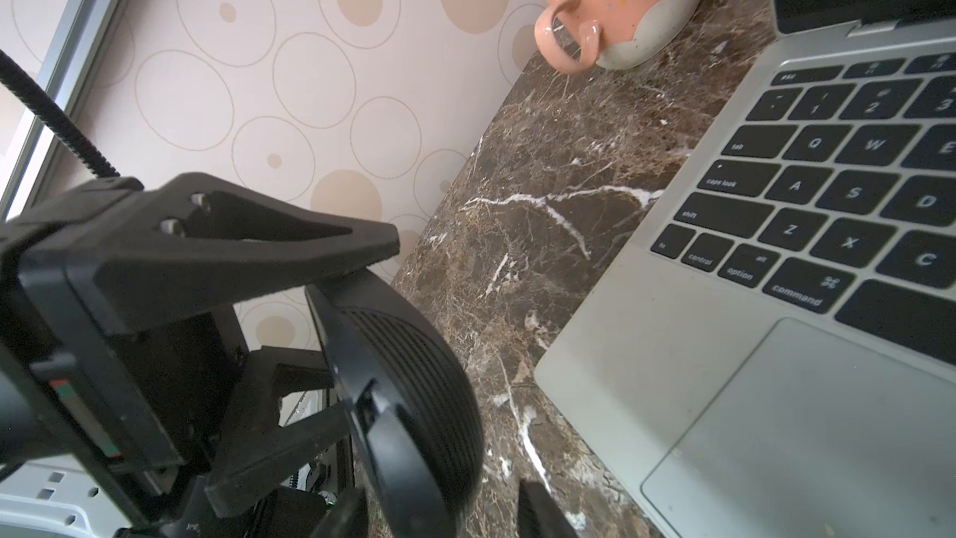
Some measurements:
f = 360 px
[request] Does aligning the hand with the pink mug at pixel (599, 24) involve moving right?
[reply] Yes.
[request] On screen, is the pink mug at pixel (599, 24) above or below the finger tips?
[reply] Above.
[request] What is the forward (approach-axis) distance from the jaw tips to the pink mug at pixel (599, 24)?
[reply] 25.0 cm.
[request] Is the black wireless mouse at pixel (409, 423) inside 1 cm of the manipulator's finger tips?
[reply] No.
